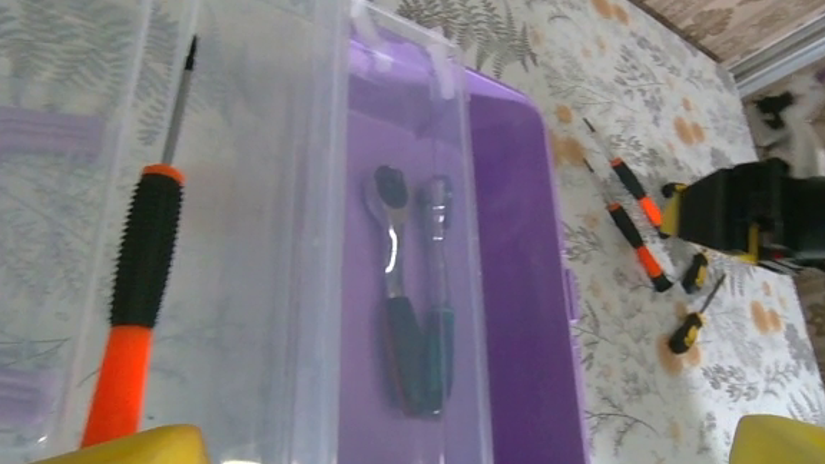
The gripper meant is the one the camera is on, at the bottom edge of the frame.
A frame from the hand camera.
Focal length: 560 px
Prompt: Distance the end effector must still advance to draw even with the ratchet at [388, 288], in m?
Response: 0.213

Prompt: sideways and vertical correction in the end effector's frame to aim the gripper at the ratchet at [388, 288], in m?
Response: 0.044 left / 0.094 down

